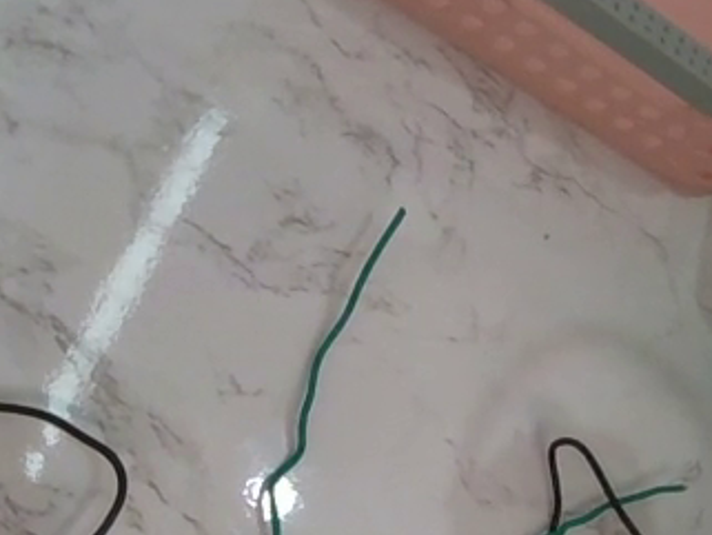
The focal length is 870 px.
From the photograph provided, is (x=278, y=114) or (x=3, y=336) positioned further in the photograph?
(x=278, y=114)

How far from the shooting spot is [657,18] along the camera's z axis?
27.2 centimetres

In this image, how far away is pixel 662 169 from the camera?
361 millimetres

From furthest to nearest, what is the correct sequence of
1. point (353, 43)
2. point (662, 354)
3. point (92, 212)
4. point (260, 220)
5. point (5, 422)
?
point (662, 354), point (353, 43), point (260, 220), point (92, 212), point (5, 422)

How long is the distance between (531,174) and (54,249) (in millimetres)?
183

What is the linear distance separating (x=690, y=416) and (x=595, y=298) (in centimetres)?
6.8

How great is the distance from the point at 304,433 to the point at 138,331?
0.213 ft

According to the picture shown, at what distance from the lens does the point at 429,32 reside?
1.109 feet

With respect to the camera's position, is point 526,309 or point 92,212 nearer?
point 92,212

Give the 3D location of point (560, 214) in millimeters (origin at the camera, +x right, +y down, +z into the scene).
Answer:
(82, -21, 349)

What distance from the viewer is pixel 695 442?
1.174 ft

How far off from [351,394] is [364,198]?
71mm

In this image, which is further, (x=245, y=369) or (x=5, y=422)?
(x=245, y=369)

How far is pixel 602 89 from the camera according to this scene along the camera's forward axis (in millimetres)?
320

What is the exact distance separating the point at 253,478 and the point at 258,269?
0.07 metres

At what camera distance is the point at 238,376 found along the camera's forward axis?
11.37 inches

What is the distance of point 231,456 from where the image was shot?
11.17 inches

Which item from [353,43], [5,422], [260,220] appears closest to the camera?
[5,422]

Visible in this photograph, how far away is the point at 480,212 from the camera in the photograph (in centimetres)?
33.5

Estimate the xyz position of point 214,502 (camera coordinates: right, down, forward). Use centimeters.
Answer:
(-4.6, 7.7, 27.9)

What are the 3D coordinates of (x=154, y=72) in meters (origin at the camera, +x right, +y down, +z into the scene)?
(-0.067, -0.065, 0.295)

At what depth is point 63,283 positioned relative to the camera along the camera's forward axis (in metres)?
0.27

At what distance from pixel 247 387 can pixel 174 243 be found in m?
0.05
